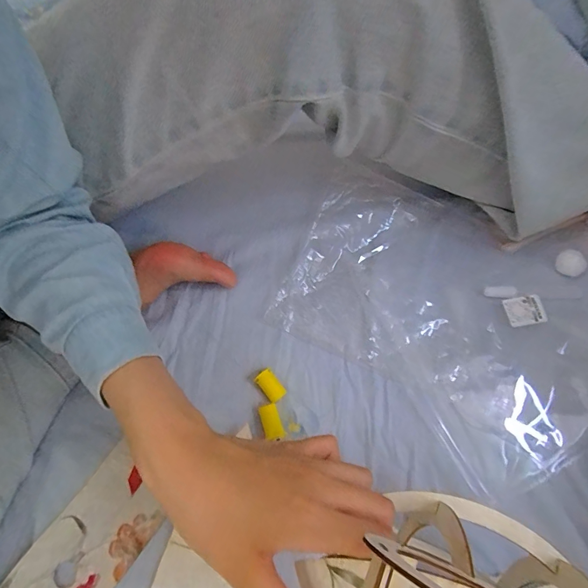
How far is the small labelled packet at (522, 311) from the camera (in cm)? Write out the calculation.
Edge pixels: (506, 314), (543, 307)
Actual size ≈ 4.0 cm
Size in the image = √((543 − 506)² + (314 − 307)²) = 38 px
Focal length ≈ 380 px
Depth = focal length × actual size / size in the image = 380 × 4.0 / 38 = 40.0 cm
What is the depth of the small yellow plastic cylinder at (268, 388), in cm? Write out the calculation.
Edge pixels: (259, 371), (280, 400)
Actual size ≈ 3.5 cm
Size in the image = √((280 − 259)² + (400 − 371)²) = 36 px
Depth = focal length × actual size / size in the image = 380 × 3.5 / 36 = 36.9 cm
